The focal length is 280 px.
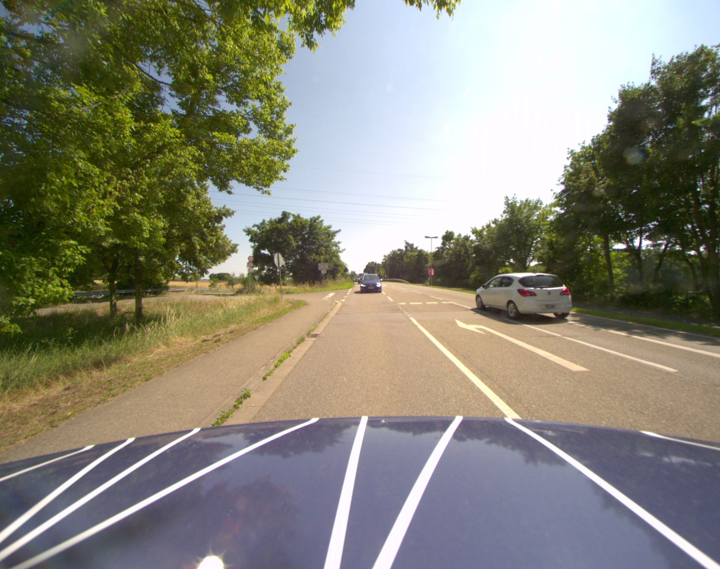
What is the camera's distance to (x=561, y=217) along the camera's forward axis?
16.5 m

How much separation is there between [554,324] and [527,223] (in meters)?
21.9

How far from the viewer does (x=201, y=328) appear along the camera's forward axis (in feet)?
30.1

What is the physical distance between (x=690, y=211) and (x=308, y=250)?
35628mm

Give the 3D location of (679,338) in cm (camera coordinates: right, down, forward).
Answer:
(759, 128, 651)

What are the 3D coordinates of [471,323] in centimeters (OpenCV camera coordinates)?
(364, 125, 905)

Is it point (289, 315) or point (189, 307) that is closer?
point (289, 315)

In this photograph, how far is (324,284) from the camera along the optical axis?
33.1 metres

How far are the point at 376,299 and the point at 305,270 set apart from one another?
2134 cm

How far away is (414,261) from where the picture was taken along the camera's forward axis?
63.0 metres

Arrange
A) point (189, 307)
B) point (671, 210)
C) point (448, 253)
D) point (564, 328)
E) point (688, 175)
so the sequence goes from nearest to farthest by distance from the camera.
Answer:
point (564, 328), point (688, 175), point (671, 210), point (189, 307), point (448, 253)

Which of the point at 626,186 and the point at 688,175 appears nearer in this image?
the point at 688,175

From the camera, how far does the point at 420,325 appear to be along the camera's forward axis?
29.2 feet

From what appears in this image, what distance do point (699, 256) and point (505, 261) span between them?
65.3 feet

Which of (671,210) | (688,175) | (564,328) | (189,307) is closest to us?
(564,328)

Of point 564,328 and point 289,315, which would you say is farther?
point 289,315

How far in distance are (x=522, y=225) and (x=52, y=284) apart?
31.0 m

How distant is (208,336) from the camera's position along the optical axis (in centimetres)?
848

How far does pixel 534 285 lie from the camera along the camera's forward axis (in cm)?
834

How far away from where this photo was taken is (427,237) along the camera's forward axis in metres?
35.2

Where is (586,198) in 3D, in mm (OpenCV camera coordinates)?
(11676, -4406, 14040)

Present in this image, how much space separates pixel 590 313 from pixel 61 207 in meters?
10.2

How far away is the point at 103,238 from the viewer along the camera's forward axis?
476 cm
